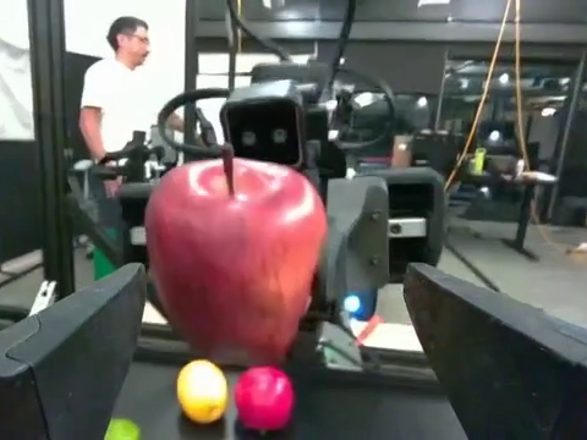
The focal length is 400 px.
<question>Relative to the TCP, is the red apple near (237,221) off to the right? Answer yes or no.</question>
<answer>No.</answer>
